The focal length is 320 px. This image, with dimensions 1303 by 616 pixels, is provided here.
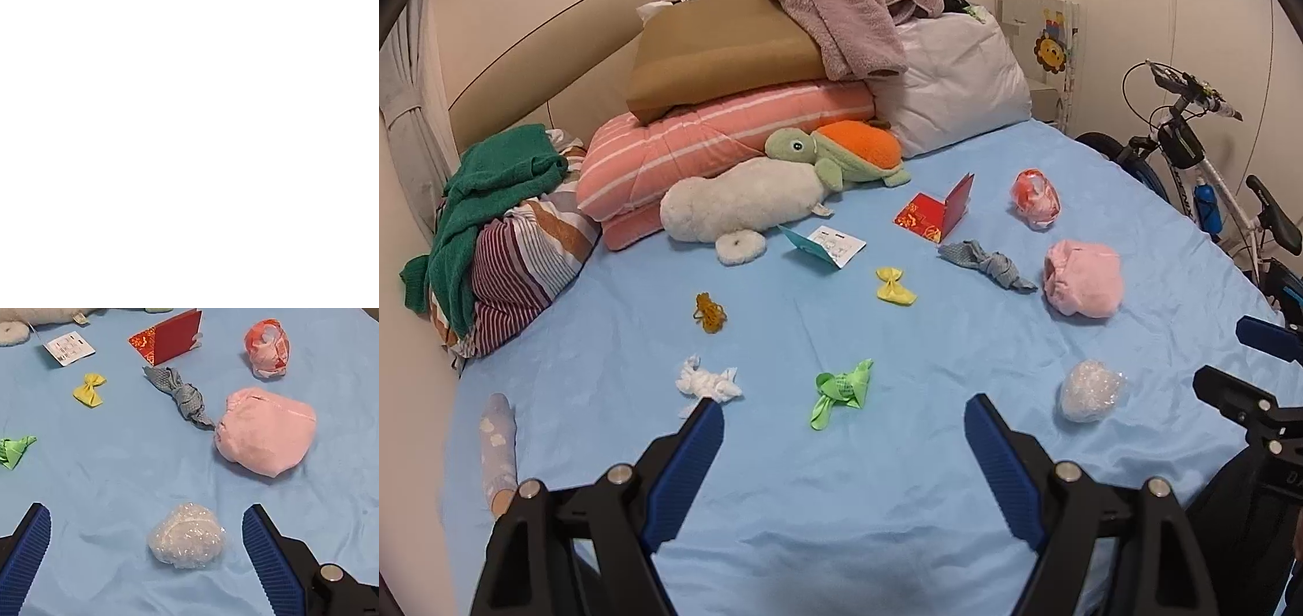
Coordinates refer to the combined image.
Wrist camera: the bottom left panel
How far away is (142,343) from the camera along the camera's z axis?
0.524 m

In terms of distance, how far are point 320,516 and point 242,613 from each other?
15.1 centimetres

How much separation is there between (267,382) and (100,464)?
0.958ft

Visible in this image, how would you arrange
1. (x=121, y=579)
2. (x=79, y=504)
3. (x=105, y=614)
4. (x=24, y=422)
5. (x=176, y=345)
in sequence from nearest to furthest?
(x=105, y=614) < (x=121, y=579) < (x=79, y=504) < (x=24, y=422) < (x=176, y=345)

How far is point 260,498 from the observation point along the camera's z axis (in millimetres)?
375

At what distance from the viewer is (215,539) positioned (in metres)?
0.291

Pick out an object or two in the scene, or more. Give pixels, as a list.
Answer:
- clear crinkled plastic ball (187, 535)

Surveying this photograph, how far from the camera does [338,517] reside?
1.194 ft

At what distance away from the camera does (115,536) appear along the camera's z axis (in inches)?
13.15

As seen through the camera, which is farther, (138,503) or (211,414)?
(211,414)

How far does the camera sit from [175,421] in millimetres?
435

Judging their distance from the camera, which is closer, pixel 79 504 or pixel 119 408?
pixel 79 504

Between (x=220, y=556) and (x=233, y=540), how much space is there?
0.023 m

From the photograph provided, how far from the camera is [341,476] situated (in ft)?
1.308

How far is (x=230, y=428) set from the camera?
0.366 metres

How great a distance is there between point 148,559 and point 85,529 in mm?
78

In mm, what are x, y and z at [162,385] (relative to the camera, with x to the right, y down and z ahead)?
(-39, -115, 468)

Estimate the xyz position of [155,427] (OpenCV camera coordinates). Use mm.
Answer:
(-45, -46, 427)
